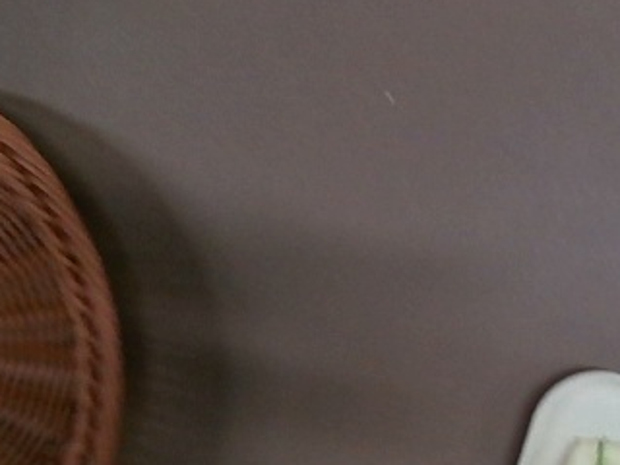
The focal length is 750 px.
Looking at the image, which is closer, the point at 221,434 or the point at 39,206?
the point at 39,206

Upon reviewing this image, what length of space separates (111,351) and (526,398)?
19.9 cm

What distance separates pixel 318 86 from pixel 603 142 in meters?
0.145

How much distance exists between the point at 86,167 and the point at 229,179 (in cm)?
7.5

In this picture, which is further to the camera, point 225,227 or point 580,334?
point 225,227

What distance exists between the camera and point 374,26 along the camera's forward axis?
380 mm

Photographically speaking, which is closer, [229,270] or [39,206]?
[39,206]

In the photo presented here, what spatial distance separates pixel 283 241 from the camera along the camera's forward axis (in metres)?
0.390

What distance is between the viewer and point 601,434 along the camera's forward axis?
354mm

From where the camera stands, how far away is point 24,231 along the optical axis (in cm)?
40.0

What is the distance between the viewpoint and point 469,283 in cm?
37.1

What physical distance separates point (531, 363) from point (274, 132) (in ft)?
0.574

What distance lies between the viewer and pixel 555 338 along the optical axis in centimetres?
36.3

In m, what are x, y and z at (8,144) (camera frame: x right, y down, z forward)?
(-0.130, -0.038, 0.354)

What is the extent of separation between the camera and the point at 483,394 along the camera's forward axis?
0.370m

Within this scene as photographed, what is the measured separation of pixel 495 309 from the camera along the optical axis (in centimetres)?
36.9

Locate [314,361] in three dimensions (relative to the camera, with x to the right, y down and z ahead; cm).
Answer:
(0.3, 6.6, 38.8)

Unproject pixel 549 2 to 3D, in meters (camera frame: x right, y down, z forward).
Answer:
(0.117, -0.113, 0.362)

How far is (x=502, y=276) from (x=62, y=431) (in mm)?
237

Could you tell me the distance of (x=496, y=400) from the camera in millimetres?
369

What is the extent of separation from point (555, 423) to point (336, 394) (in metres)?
0.112
